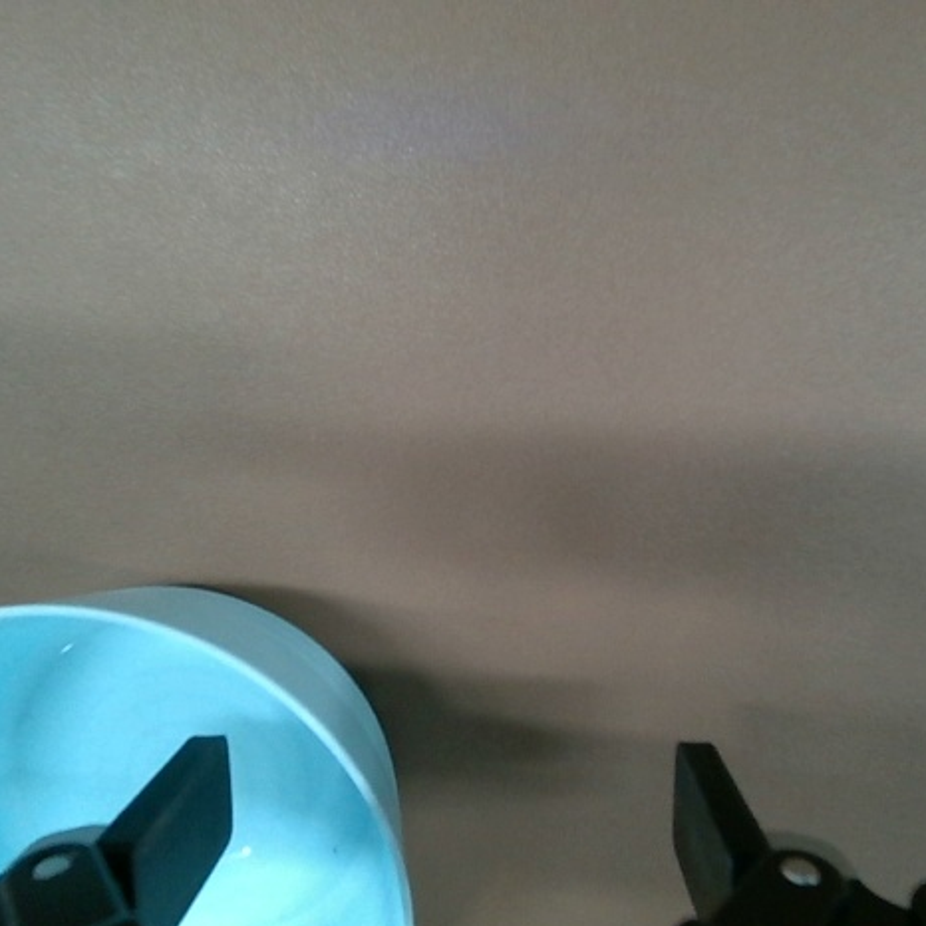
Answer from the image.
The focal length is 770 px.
Prompt: What's the left-right separation from the fingertips to the blue bowl located at column 86, row 773? Answer in a sentence.
Response: The sideways correction needed to align the end effector with the blue bowl located at column 86, row 773 is 8.8 cm to the left.

Prompt: How far back from the lens is the blue bowl located at column 86, row 773? Answer in a sentence.
Response: From the viewpoint of this photo, the blue bowl located at column 86, row 773 is 17.9 cm away.

Prompt: Give the vertical distance between the gripper's pointing direction and the blue bowl located at column 86, row 773 in the hand-mounted camera view. Answer in a sentence.
Response: Looking through the wrist camera, the vertical separation between the gripper's forward line and the blue bowl located at column 86, row 773 is 1.1 cm down.

